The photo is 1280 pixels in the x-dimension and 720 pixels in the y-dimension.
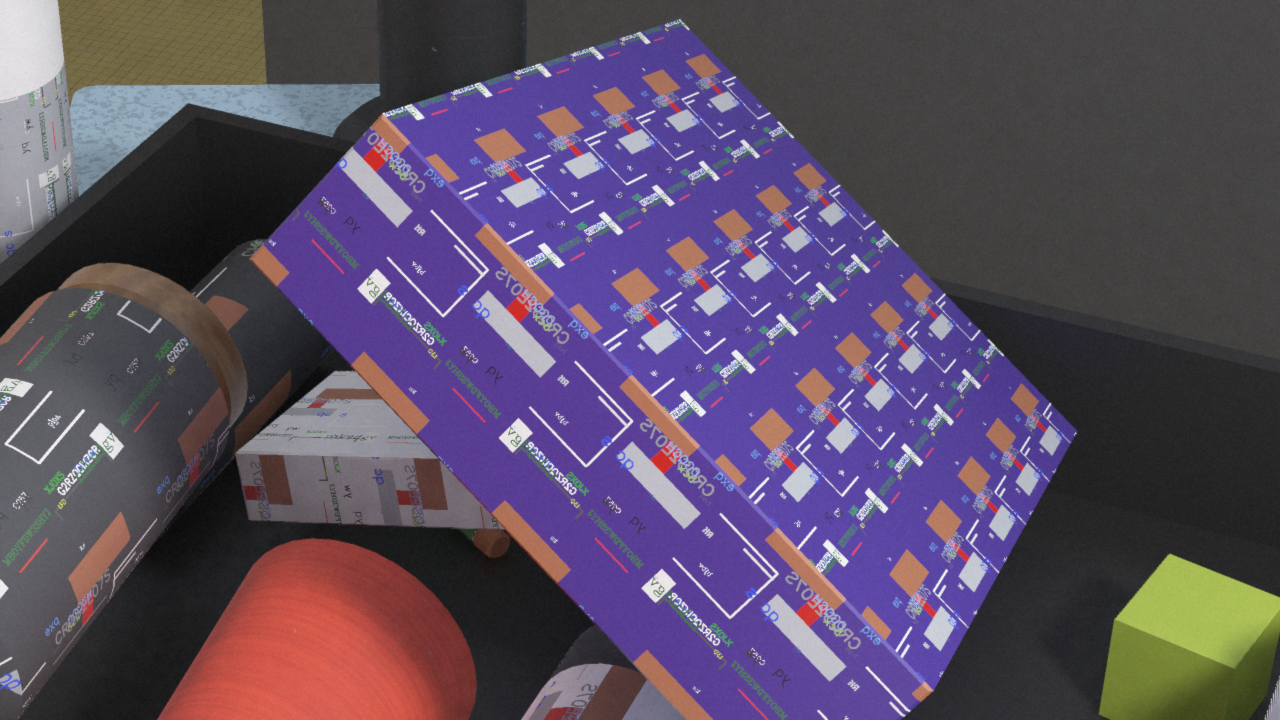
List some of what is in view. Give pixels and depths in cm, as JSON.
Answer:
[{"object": "jar", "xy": [98, 450], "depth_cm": 79.4}]

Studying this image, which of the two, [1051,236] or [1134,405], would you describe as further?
[1051,236]

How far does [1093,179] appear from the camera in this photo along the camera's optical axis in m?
1.393

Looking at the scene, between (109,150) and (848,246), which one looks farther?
(109,150)

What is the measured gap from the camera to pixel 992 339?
0.939 m

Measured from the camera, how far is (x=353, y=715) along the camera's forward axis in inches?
29.91

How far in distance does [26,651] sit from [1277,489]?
431 mm

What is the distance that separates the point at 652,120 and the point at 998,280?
2.118 ft

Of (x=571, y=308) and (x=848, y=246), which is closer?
(x=571, y=308)

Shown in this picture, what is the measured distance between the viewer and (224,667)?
0.762 meters

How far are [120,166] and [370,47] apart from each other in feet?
1.637

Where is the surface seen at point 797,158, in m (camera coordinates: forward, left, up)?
(0.914, -0.054, 0.069)

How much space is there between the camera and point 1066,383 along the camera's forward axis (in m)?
0.937

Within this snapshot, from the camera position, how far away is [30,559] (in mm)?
765

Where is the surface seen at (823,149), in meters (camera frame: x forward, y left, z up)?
(1.431, -0.099, 0.113)

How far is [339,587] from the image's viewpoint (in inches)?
30.82

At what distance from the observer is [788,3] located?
1.390 metres

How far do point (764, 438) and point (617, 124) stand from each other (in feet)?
0.460
